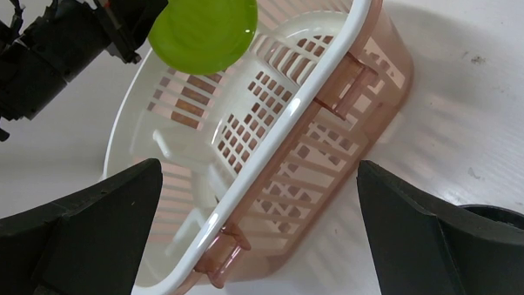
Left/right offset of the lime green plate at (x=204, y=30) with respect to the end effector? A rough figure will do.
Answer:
0.09 metres to the left
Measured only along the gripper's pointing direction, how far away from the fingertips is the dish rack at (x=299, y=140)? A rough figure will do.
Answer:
Approx. 0.09 metres
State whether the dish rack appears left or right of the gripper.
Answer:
Right
